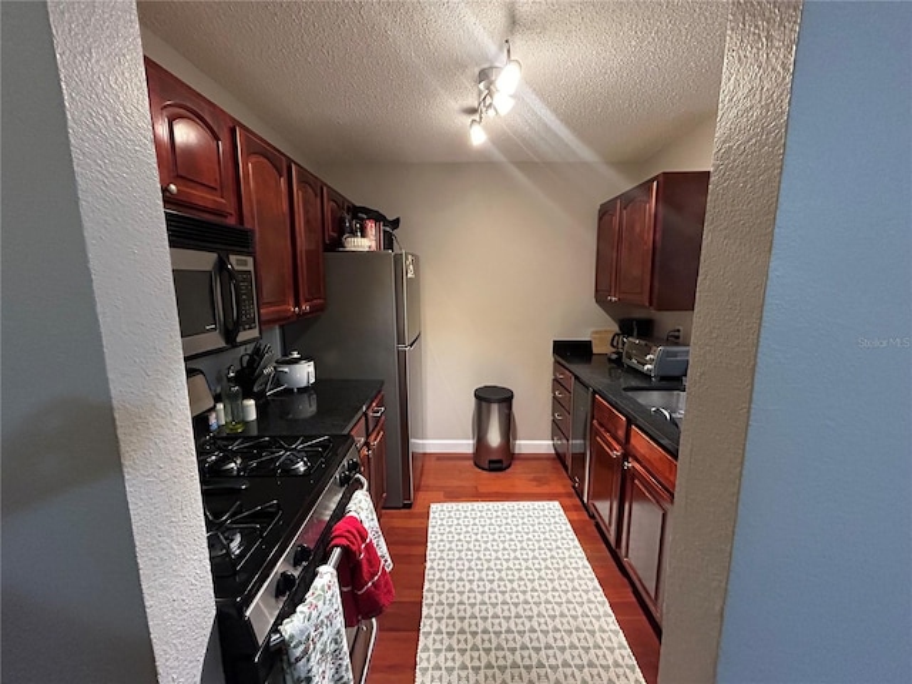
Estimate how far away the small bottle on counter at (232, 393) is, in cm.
183.1
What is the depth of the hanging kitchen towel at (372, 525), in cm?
135.4
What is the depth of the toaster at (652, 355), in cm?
234.0
